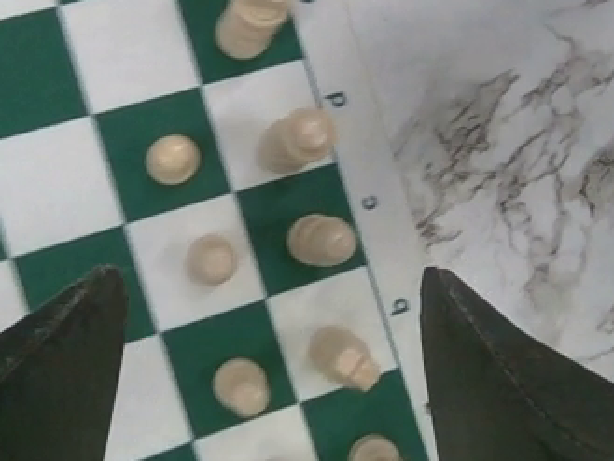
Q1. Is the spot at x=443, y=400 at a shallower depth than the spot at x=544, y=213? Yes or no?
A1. Yes

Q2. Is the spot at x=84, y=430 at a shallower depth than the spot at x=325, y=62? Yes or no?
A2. Yes

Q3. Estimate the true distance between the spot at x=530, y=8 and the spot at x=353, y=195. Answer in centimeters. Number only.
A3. 9.8

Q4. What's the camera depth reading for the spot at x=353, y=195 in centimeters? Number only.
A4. 27.9

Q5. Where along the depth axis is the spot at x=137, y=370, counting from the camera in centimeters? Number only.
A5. 26.4

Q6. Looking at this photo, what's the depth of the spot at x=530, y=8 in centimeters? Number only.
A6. 29.4

